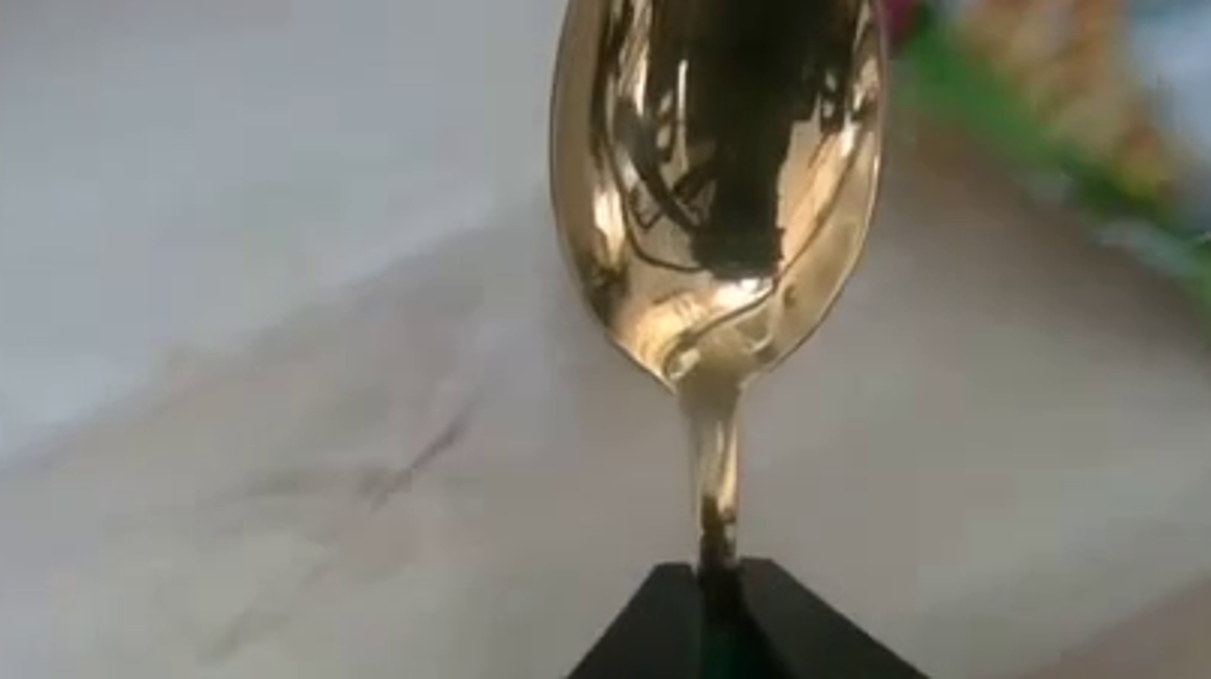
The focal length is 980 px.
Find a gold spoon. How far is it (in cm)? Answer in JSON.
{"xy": [719, 67], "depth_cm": 9.5}
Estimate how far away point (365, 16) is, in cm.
15.3
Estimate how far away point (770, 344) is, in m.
0.101
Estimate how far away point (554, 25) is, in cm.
15.5
